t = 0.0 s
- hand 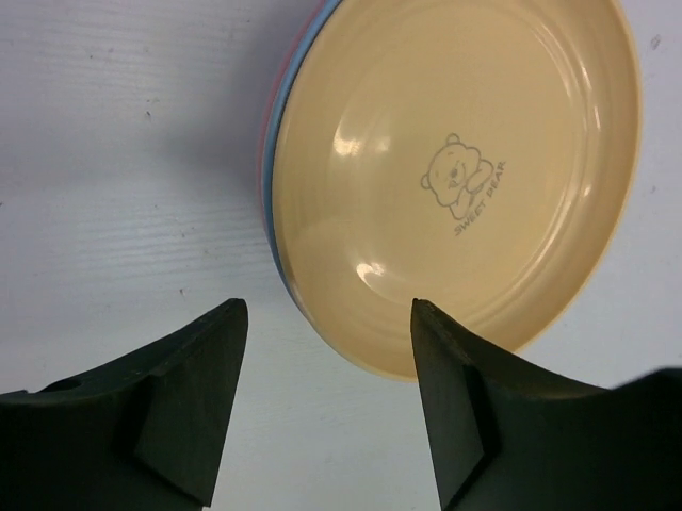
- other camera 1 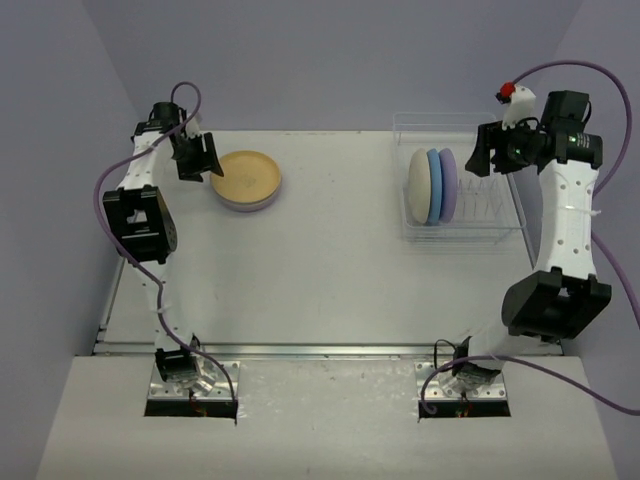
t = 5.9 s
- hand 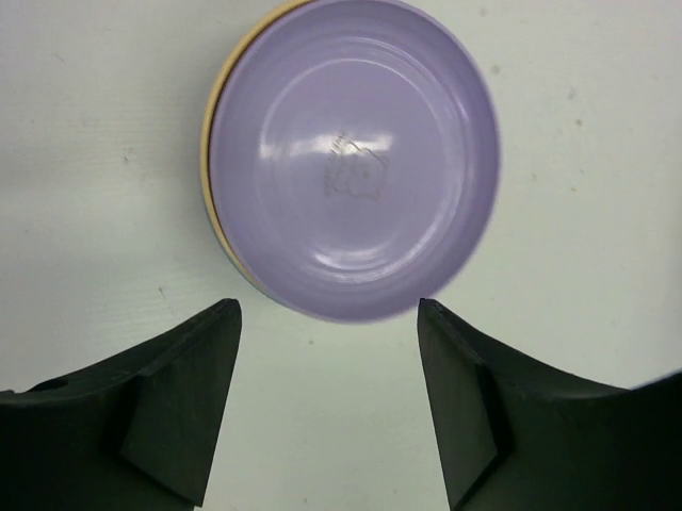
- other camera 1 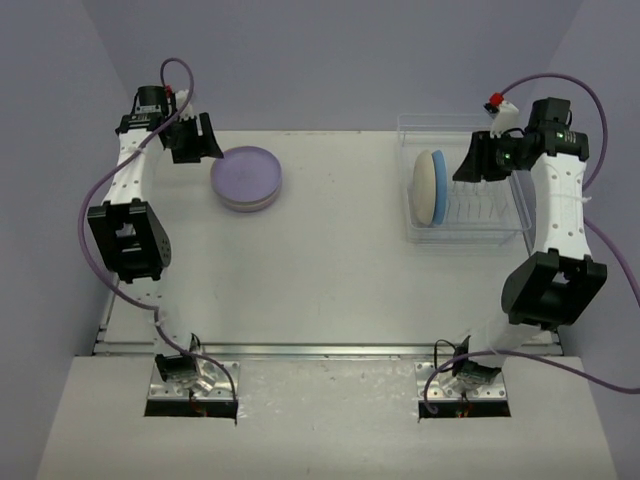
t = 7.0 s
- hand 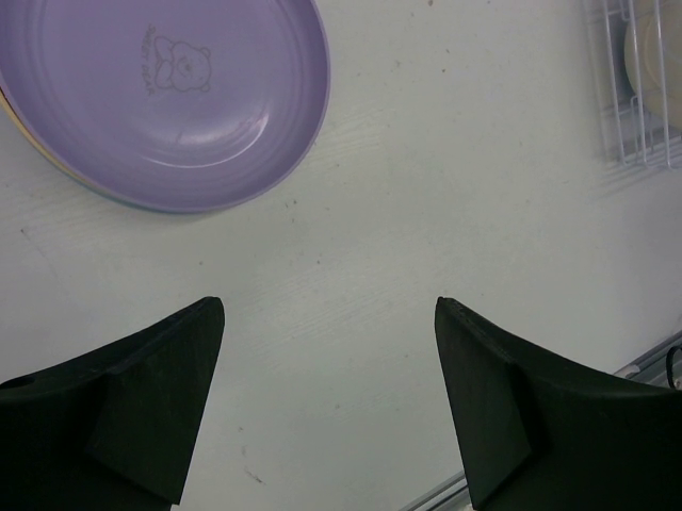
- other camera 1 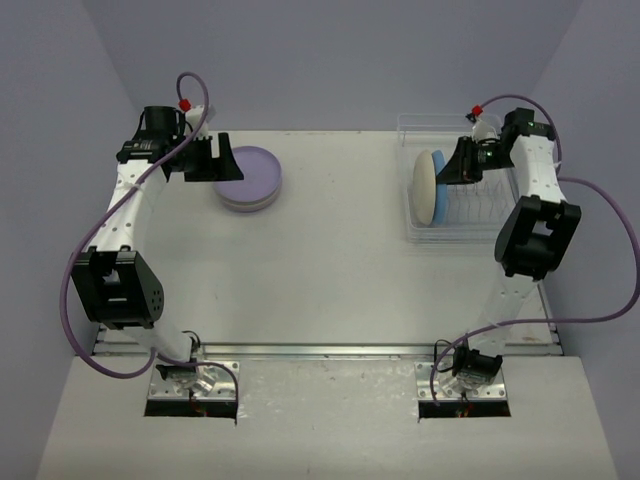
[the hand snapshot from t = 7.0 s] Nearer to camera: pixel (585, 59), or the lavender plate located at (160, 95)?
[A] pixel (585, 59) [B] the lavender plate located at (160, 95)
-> [B]
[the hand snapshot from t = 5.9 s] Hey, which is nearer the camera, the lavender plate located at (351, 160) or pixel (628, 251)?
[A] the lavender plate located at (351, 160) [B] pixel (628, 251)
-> [A]
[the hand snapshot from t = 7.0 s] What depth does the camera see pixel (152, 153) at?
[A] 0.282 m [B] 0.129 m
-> [A]
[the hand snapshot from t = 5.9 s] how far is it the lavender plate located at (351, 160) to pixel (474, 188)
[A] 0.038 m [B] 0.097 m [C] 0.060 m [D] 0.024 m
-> [B]
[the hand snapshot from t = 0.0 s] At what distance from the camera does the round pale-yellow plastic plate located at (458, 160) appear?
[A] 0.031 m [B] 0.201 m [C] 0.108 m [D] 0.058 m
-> [B]
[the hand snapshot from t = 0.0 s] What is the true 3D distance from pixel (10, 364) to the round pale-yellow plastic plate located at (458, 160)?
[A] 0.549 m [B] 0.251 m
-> [B]
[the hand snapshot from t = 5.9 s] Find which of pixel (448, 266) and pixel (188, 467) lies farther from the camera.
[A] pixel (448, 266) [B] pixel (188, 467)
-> [A]
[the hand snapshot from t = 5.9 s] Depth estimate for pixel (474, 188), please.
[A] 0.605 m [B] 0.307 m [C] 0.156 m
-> [B]
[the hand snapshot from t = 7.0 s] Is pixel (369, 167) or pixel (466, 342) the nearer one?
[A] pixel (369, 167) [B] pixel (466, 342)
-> [B]
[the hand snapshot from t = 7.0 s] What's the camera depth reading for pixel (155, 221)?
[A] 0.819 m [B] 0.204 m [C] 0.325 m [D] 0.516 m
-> [C]
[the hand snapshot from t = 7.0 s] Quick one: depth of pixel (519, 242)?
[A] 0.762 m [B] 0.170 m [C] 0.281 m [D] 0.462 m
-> [D]
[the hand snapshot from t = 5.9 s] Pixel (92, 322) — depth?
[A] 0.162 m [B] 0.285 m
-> [B]
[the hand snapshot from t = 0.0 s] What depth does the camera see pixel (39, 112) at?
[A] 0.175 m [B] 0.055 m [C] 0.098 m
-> [A]
